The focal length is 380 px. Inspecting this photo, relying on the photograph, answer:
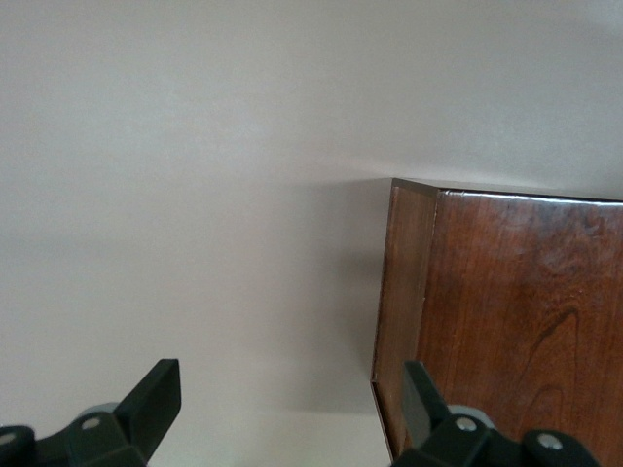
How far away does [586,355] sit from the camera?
40.1 cm

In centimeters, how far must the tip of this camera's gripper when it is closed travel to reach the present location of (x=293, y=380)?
50.8

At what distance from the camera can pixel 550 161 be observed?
0.57m

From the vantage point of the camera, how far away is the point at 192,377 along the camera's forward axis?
636 millimetres

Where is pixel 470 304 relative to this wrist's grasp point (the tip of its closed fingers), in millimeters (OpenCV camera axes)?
(172, 6, 224)

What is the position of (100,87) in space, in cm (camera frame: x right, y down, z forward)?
(-31.2, -22.0, 54.6)

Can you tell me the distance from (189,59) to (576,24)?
0.56 meters

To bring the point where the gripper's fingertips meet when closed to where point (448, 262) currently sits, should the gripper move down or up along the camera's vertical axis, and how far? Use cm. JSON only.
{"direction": "up", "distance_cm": 3.8}

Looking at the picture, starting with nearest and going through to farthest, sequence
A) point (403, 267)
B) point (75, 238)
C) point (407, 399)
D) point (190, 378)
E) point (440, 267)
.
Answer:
point (407, 399) < point (440, 267) < point (403, 267) < point (75, 238) < point (190, 378)

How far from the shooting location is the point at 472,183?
0.57 m

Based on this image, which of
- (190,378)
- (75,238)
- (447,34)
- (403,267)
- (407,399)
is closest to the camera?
(407,399)

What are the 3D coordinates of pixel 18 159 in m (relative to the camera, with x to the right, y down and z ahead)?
(-0.448, -0.119, 0.565)

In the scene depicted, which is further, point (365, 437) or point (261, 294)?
point (365, 437)

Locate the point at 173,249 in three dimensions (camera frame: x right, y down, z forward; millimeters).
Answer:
(-222, 19, 594)

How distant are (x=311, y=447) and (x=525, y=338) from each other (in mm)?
441

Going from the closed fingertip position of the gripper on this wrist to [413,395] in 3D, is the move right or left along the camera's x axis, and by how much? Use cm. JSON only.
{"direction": "right", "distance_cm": 4.5}

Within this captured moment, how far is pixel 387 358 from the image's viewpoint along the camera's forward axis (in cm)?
53.5

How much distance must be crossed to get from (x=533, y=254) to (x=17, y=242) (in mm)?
722

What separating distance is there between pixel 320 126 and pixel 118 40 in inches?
12.35

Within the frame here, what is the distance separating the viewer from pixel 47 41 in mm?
534

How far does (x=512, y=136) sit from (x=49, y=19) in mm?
690

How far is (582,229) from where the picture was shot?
37.4 centimetres

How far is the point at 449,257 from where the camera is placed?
14.91 inches

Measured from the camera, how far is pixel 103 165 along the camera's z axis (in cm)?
56.8

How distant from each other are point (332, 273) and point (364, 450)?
1.093 feet

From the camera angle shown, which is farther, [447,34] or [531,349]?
[447,34]

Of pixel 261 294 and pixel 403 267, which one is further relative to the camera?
pixel 261 294
